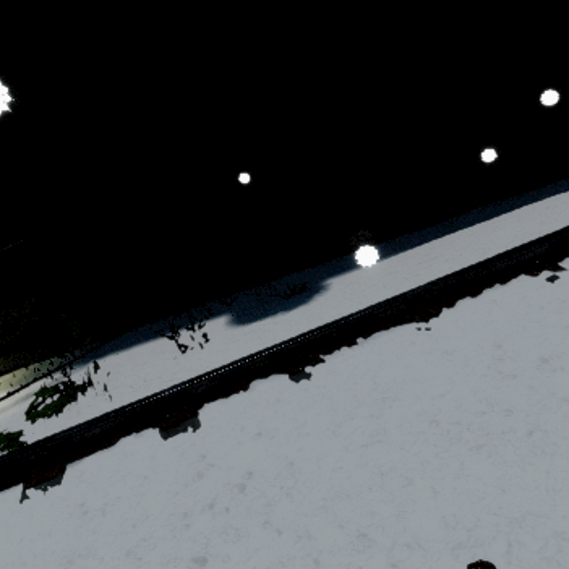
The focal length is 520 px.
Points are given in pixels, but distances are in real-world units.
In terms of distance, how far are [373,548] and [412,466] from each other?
1.50ft

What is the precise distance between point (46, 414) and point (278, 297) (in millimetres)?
2580

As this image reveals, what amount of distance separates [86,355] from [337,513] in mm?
4197

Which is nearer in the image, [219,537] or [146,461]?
[219,537]

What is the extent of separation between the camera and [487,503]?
7.34ft

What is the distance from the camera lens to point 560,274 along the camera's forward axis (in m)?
3.74

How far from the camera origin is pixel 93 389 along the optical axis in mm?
4413

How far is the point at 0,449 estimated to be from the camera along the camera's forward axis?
10.9 ft

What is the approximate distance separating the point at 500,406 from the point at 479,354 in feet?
1.47

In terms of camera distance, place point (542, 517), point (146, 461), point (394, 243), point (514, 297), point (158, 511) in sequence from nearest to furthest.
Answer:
point (542, 517) < point (158, 511) < point (146, 461) < point (514, 297) < point (394, 243)

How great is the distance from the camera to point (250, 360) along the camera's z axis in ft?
11.6

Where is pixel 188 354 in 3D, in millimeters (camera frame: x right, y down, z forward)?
(-827, 573, 4341)

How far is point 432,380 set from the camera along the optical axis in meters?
3.08

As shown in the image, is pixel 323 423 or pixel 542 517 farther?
pixel 323 423

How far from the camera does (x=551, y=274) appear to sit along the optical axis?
12.3 ft

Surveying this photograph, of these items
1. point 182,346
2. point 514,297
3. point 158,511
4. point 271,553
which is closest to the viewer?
point 271,553

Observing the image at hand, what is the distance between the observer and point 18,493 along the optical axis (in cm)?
318

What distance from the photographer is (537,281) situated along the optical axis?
12.2 feet

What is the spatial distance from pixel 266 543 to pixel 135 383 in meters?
2.11

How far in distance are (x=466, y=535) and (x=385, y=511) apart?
32cm

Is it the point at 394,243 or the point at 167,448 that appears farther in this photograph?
the point at 394,243

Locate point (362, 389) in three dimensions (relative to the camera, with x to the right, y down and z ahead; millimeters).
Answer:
(418, 593, 3167)

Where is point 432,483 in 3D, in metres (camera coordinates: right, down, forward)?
(0.60, 0.84, 2.43)
